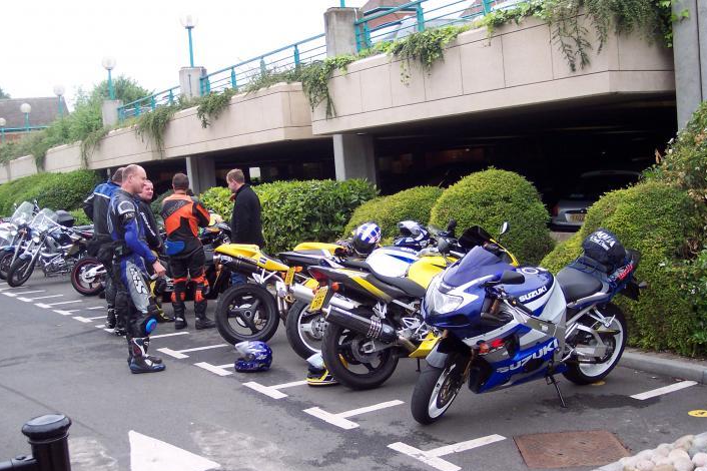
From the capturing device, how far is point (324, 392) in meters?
6.74

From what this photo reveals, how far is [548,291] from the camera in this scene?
5.86 metres

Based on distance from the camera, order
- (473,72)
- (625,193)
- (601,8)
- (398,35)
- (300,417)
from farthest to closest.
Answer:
(398,35)
(473,72)
(601,8)
(625,193)
(300,417)

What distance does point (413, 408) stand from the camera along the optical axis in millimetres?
5555

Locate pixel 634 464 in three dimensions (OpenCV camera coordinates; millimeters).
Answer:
(1507, 1228, 4255)

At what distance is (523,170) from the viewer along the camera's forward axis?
23.6 m

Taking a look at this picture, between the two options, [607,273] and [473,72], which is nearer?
[607,273]

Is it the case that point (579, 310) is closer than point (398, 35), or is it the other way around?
point (579, 310)

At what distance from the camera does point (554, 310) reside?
5.87 m

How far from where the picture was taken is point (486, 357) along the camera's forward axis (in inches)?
218

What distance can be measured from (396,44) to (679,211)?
670 centimetres

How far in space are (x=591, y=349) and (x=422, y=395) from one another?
5.68 feet

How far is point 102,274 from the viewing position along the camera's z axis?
41.6 ft

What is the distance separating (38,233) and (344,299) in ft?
34.6

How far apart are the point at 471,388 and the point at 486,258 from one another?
964mm

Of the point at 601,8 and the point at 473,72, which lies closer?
the point at 601,8

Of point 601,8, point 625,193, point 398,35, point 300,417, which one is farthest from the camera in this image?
point 398,35

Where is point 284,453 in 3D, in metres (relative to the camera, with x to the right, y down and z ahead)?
(-0.46, 1.46, 5.26)

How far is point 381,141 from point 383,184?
4.35ft

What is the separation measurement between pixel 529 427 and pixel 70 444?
129 inches

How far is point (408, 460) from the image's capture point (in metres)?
5.06

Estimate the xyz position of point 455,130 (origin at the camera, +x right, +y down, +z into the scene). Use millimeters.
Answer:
(2483, -2559, 19279)

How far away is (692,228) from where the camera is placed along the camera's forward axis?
739cm
